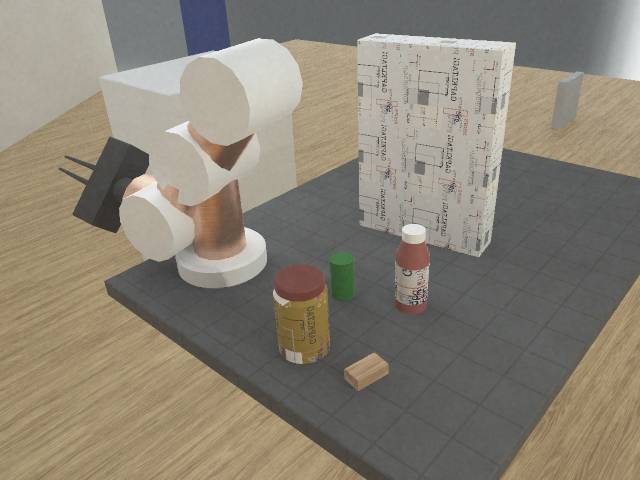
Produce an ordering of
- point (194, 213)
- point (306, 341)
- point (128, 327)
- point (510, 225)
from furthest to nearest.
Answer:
point (128, 327)
point (510, 225)
point (194, 213)
point (306, 341)

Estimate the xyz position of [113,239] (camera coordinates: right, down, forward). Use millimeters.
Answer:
(-952, -2, 2521)

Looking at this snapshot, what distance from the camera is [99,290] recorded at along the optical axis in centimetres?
216.5

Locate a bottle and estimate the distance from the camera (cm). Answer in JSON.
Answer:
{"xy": [412, 270], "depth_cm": 71.2}

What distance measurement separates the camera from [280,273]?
64.9 centimetres

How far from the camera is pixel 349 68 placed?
523.5 centimetres

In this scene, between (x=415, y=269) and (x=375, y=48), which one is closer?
(x=415, y=269)

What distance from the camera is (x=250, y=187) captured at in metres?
2.062

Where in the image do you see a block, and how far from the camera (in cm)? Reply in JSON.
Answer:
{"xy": [366, 371], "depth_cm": 63.3}

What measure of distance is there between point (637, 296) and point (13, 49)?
400.3 cm

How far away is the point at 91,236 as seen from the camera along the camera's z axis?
8.386 feet

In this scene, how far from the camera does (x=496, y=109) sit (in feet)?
2.446

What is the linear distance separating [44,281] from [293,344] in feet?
6.335

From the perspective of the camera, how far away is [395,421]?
59.0cm

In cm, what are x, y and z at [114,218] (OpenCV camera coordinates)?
(-34.0, -3.6, 90.4)

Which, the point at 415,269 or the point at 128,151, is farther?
the point at 128,151

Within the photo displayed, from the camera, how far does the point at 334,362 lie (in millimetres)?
673

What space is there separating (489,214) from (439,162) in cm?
11.6

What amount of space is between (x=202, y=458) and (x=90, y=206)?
0.857 meters
